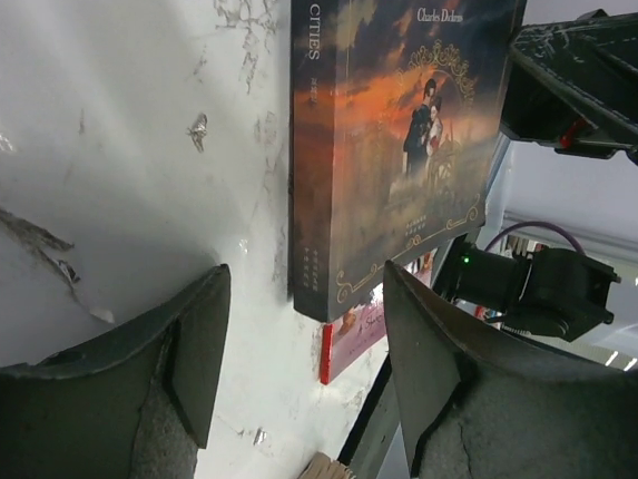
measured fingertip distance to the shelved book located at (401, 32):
99 mm
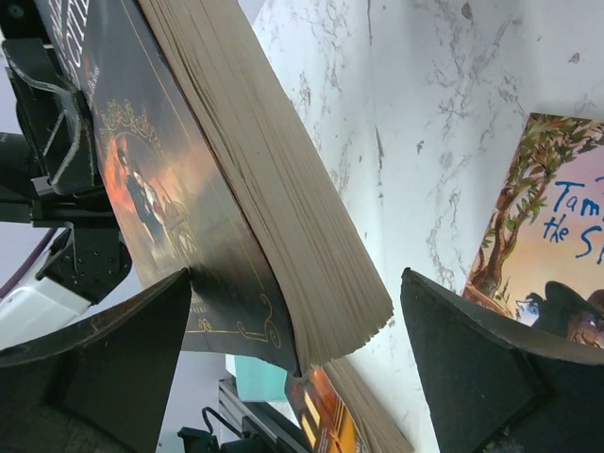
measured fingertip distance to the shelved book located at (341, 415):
256 mm
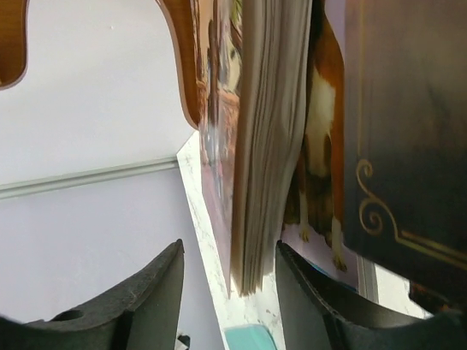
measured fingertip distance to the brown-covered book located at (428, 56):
108 mm
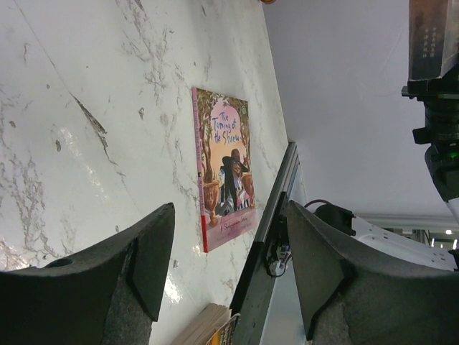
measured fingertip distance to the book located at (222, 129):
243 mm
